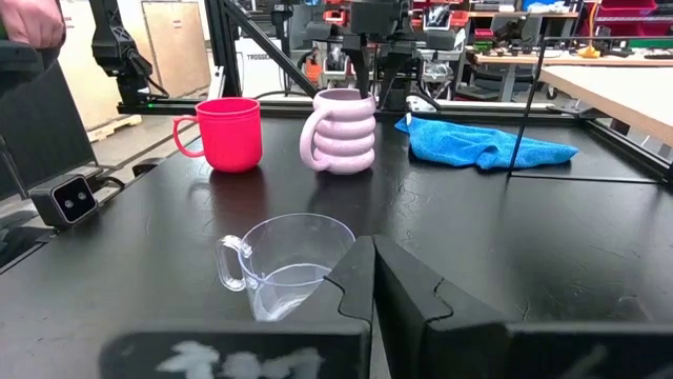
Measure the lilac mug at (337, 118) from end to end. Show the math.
Physical size ≈ 12.0 cm
Endpoints: (336, 173), (339, 89)
Size in pixels = √((339 − 336)² + (173 − 89)²) = 84 px
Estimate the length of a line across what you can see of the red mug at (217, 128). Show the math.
Physical size ≈ 10.7 cm
Endpoints: (217, 99), (217, 170)
Size in pixels = 170 − 99 = 71 px
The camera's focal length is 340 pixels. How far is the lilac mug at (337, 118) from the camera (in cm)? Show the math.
Distance = focal length × physical size / size in pixels = 340 × 12.0 / 84 = 48.6 cm
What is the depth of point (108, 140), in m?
3.17
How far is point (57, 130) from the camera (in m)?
2.43
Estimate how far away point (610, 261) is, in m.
0.32
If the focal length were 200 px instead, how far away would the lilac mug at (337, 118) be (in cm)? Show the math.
Distance = focal length × physical size / size in pixels = 200 × 12.0 / 84 = 28.6 cm
